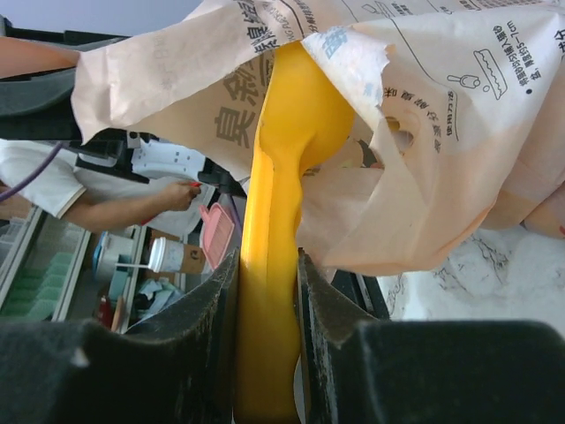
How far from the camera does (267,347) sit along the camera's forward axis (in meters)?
0.108

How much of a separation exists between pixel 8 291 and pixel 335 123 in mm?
2358

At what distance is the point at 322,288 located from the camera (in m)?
0.102

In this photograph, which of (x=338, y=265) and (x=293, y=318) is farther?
(x=338, y=265)

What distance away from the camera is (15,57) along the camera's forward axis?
8.15 inches

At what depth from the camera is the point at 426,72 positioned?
0.135m

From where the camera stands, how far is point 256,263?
125 millimetres

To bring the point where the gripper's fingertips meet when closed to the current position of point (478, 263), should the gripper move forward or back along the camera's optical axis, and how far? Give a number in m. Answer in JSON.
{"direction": "forward", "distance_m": 0.104}

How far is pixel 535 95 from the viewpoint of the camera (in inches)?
5.25

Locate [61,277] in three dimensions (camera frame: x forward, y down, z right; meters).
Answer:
(2.010, 0.374, -1.310)

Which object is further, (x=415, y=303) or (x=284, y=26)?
(x=415, y=303)

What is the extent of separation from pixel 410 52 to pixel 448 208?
0.212 feet

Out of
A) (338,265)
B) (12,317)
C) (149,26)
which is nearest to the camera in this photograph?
(338,265)

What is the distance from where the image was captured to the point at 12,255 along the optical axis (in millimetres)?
1960

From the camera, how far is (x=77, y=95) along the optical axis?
0.485 feet

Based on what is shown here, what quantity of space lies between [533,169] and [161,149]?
1.665ft

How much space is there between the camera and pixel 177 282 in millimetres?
2324

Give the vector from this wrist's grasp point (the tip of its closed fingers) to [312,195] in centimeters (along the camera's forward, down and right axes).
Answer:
(0.4, -2.8, 1.8)

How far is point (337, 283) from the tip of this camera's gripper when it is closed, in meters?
0.272

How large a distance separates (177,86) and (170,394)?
0.123m

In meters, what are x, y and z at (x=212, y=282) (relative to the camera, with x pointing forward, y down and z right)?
(0.108, 0.021, -0.023)

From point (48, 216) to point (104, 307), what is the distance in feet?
2.649

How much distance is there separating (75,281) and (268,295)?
2275 mm

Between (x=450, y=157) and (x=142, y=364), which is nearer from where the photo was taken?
(x=142, y=364)

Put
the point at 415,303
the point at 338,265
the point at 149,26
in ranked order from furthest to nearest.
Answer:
the point at 149,26 → the point at 415,303 → the point at 338,265

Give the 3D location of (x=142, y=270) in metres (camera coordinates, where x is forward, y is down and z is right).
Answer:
(2.309, 0.380, -0.951)

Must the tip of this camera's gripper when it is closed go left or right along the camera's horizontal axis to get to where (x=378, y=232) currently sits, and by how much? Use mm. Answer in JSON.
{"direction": "right", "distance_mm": 42}
